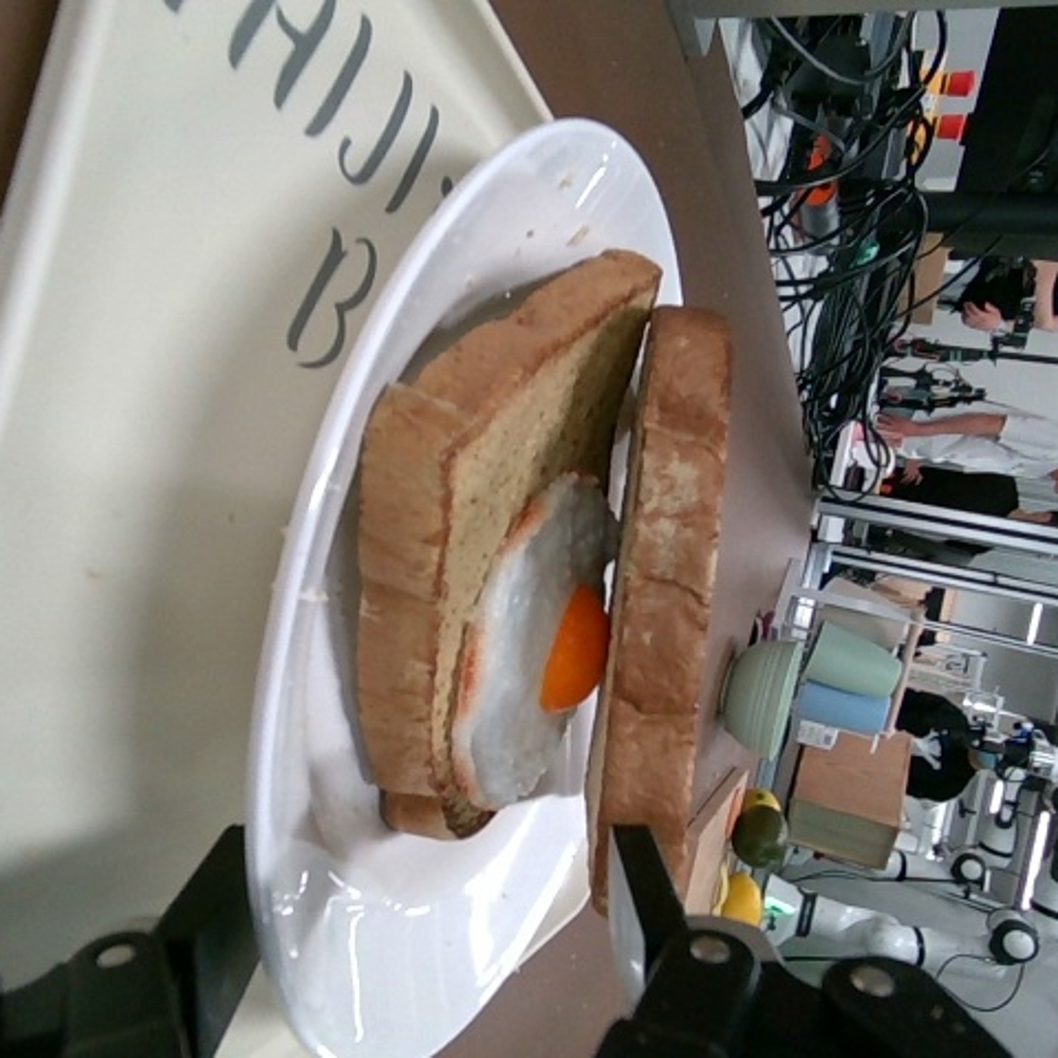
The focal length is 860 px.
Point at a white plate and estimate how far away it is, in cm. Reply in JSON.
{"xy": [391, 931], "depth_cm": 20.7}
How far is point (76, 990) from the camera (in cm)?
10.4
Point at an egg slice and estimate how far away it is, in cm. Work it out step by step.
Location: (538, 629)
Edges: (506, 804), (566, 475)
Span in pixels = √((566 - 506)² + (804 - 475)²) = 334 px
Actual span ≈ 8.1 cm
Distance from the camera = focal length · actual span / span in pixels = 860 · 8.1 / 334 = 20.9 cm
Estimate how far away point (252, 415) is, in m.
0.154
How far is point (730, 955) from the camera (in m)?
0.110
